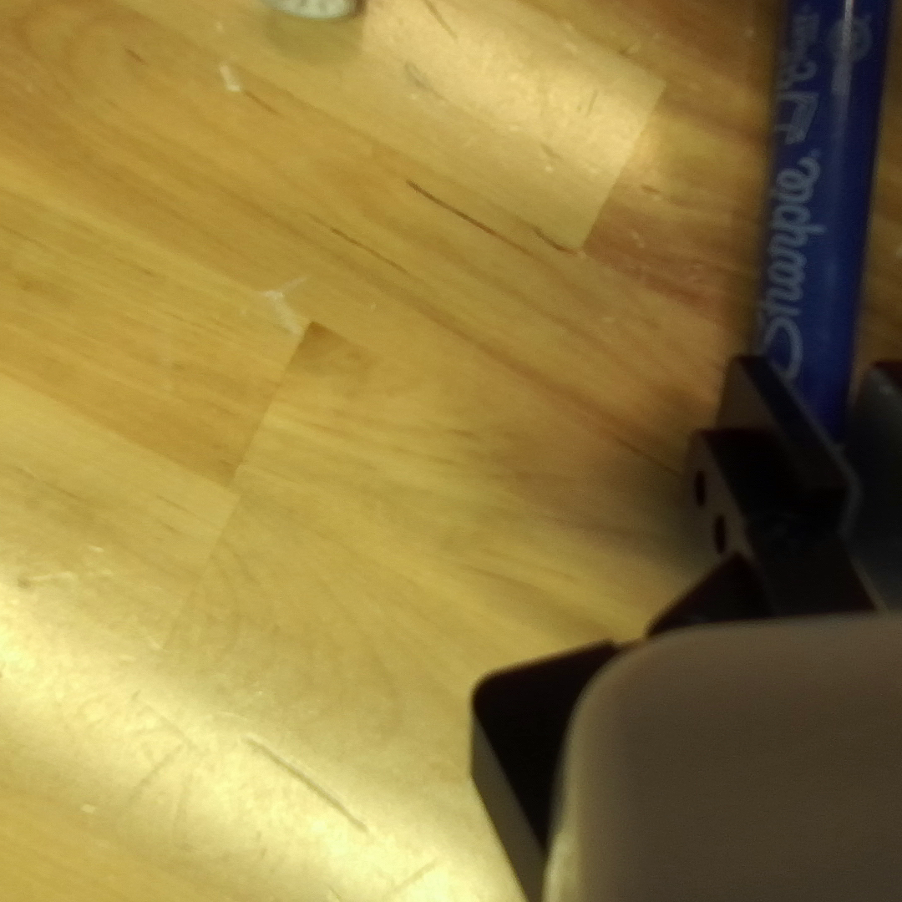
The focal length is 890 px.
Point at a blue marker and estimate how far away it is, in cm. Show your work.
Position in the image: (824, 238)
Opposite edges: (769, 207), (869, 218)
Size in pixels = sqrt((869 - 769)^2 + (218 - 207)^2) = 101 px
True size: about 1.7 cm
Depth = focal length * true size / size in pixels = 890 * 1.7 / 101 = 15.0 cm
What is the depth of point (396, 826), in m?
0.17
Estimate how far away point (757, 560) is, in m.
0.11
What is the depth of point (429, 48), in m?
0.16
